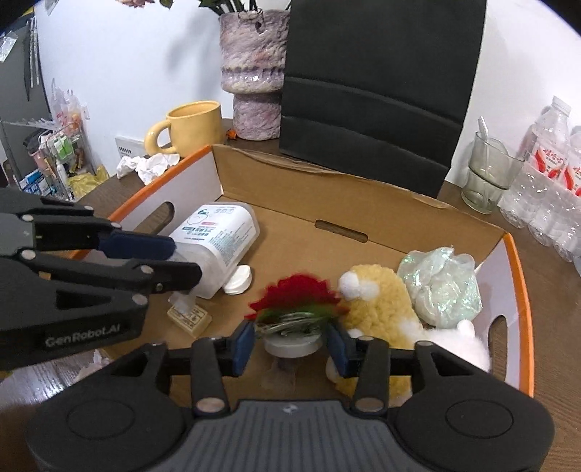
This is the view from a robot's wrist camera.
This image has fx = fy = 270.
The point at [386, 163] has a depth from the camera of three hundred thirty-seven millimetres.
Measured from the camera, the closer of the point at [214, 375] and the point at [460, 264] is the point at [214, 375].
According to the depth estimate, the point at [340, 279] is one hundred eighty-nine millimetres from the camera.
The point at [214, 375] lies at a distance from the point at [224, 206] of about one hundred ninety-two millimetres.
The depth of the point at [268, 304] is one hundred forty millimetres.
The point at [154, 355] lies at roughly seventy-six millimetres from the camera.
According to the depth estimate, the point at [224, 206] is two hundred thirty-eight millimetres from the camera.
